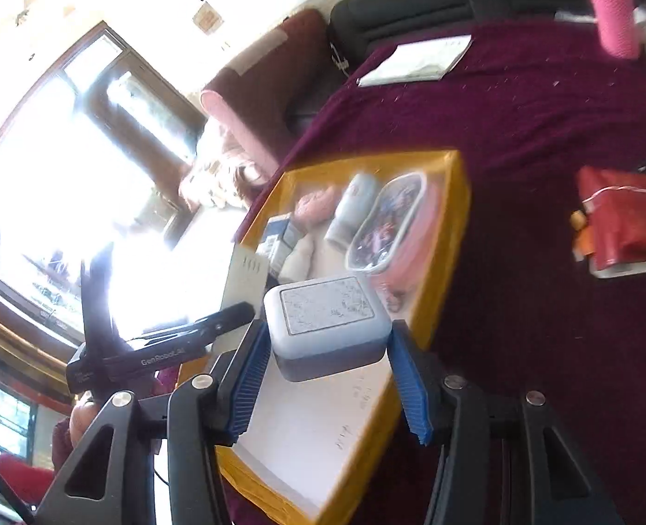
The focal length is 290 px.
Q: Quick one: how much further out is the surface at (262, 103) than the pale blue-grey case at (326, 322)?
A: approximately 108.1cm
Q: Farther one, the surface at (155, 94) or the surface at (353, 318)?
A: the surface at (155, 94)
Q: Which one's further back, the surface at (446, 202) or the surface at (127, 112)?
A: the surface at (127, 112)
Q: How far apart are the surface at (155, 94) and the surface at (127, 112) in real space, point to point?
A: approximately 38.0cm
Q: The surface at (359, 464) is how far from the camera?
A: approximately 13.2cm
Q: How far into the scene is the surface at (244, 352), counting from the camera?
A: approximately 9.3cm
